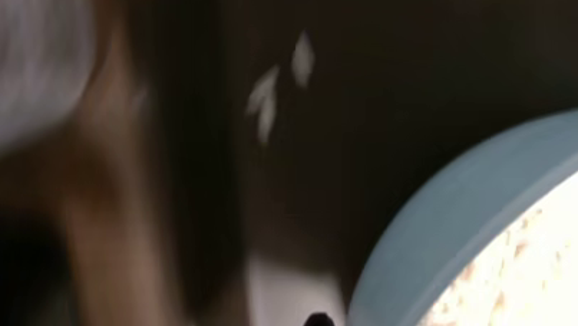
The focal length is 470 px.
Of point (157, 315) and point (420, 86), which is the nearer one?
point (420, 86)

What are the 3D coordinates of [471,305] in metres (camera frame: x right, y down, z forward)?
(0.042, 0.033, 0.103)

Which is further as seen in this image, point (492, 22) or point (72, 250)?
point (72, 250)

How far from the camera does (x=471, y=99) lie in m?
0.09

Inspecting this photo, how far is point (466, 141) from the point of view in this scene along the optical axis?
0.317 ft

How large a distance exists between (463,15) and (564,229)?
0.176 ft

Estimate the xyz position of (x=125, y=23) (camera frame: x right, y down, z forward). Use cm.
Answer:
(-3.2, -2.8, 9.8)

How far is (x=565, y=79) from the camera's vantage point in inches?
3.58

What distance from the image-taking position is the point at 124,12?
0.10 m

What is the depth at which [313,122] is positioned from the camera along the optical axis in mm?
99

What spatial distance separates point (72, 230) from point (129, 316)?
2.4cm

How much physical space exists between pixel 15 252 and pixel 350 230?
7.6cm

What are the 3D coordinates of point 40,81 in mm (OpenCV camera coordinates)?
(-51, -17, 104)

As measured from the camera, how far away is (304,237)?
0.10 m

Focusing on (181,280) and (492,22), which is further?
(181,280)

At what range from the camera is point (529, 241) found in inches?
3.95

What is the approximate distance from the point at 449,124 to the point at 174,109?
0.190 feet

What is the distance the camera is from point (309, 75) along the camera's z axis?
0.316ft

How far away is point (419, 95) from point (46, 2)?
77 millimetres

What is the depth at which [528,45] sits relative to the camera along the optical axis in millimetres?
90

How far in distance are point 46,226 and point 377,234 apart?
7.5 cm
